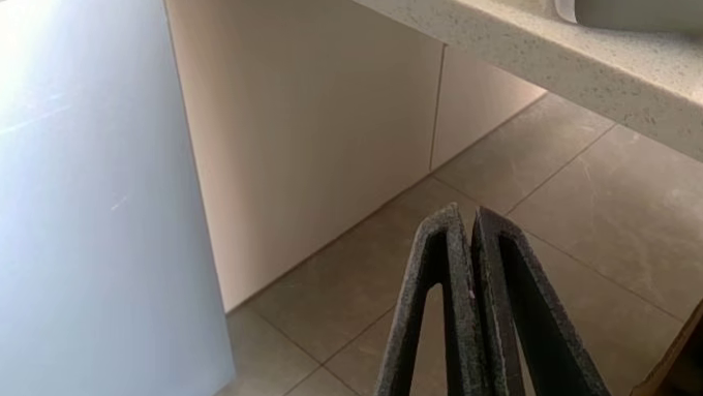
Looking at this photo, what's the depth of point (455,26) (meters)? The camera is 0.535 m from point (455,26).
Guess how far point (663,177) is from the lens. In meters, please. Estimated at 1.679 m.
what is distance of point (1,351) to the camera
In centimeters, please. The depth is 81.3 cm.
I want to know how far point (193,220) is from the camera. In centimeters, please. The depth is 94.6 cm.
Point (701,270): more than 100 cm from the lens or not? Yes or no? Yes
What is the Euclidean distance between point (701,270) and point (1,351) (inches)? ~53.7 in
